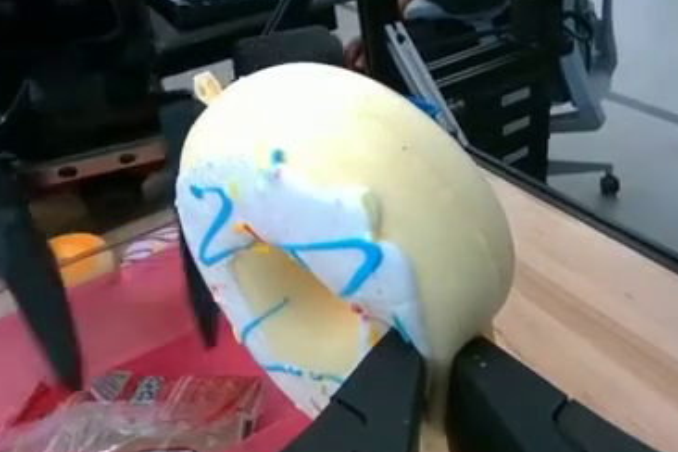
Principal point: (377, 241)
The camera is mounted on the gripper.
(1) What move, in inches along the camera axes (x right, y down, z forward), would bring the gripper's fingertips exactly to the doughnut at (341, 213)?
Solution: (-0.6, -0.9, -0.8)
